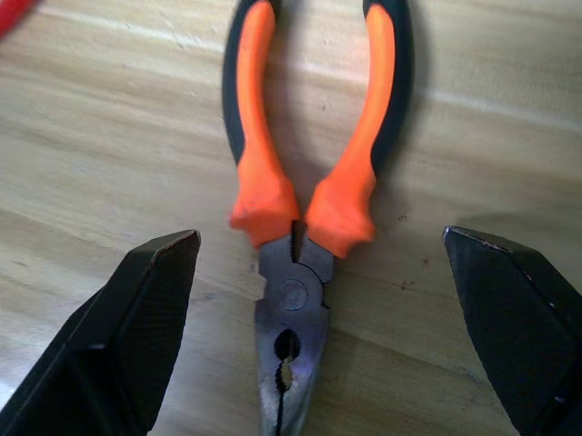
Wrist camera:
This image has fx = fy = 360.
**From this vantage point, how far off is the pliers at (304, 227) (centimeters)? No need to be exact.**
It's 10 cm away.

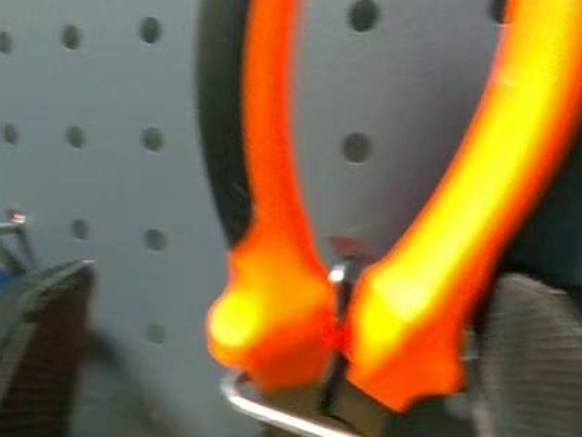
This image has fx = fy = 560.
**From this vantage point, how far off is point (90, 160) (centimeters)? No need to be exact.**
It's 13 cm away.

